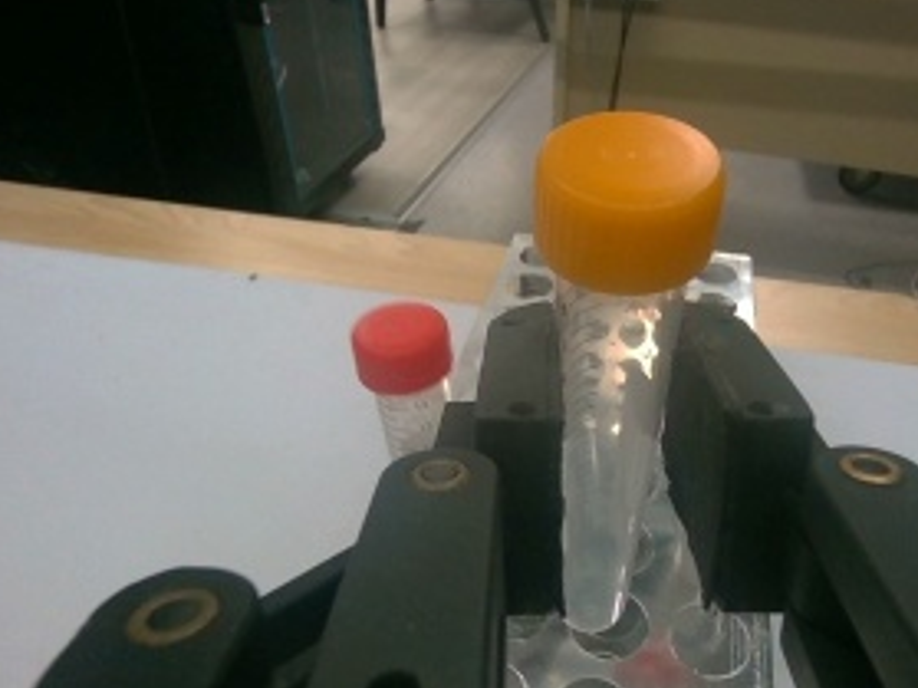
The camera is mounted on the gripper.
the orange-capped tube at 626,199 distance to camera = 64 millimeters
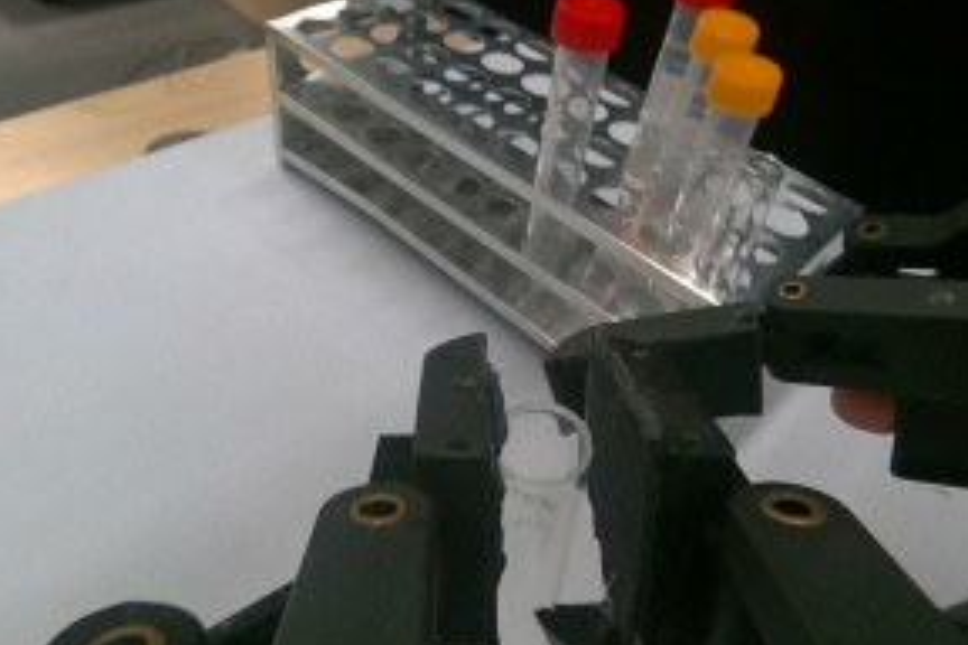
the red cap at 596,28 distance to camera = 219 millimeters
